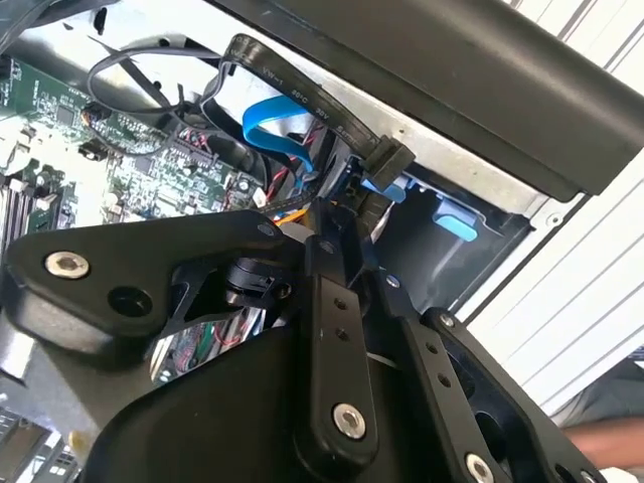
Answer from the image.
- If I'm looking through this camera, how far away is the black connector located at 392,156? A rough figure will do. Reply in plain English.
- Roughly 110 mm.
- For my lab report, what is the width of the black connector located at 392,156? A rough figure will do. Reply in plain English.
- Looks like 13 mm.
